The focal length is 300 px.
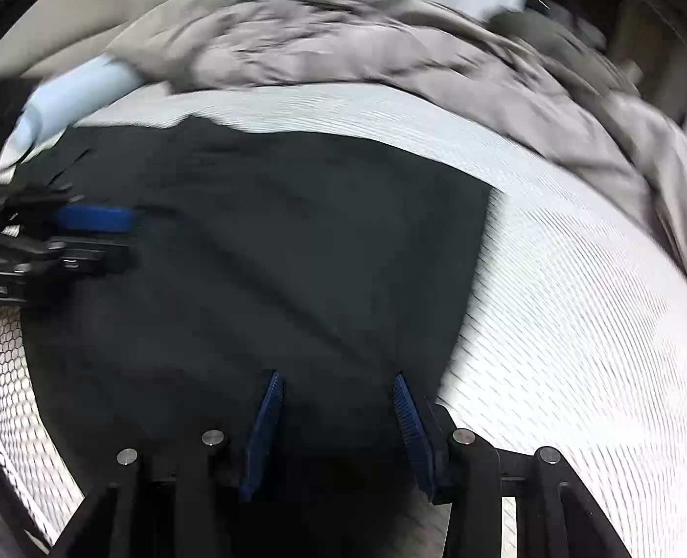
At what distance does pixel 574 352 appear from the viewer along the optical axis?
147mm

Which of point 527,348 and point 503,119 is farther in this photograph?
point 503,119

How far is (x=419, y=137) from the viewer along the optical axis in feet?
1.022

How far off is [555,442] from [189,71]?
0.767 m

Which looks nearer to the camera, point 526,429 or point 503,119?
point 526,429

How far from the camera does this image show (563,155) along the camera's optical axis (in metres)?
0.353

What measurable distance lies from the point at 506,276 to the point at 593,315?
8.2 cm

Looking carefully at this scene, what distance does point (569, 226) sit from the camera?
231 millimetres

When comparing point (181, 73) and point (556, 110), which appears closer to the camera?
point (556, 110)

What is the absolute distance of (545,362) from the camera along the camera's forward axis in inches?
5.67

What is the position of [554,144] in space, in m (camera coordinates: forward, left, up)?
(0.356, -0.330, 0.218)

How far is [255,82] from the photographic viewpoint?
0.472m

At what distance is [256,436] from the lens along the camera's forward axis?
7.7 cm

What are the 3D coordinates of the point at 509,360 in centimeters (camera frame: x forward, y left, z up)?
(14.5, -9.2, -4.3)

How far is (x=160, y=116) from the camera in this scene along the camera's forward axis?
1.175ft

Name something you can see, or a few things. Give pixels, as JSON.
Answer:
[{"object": "pants", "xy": [276, 239]}, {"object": "light blue pillow", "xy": [76, 92]}]

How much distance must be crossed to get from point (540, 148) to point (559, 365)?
1.265ft
